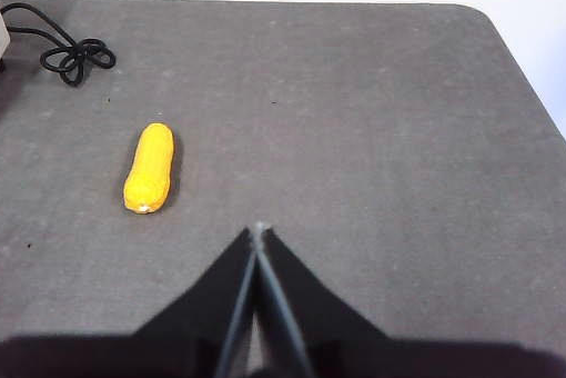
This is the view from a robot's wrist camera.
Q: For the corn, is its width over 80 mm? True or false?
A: false
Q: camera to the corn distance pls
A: 534 mm
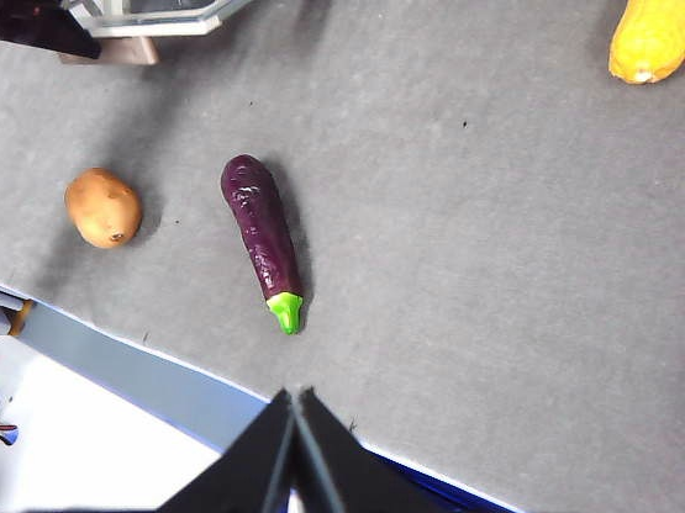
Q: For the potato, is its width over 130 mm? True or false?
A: false
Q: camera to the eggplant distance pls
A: 447 mm
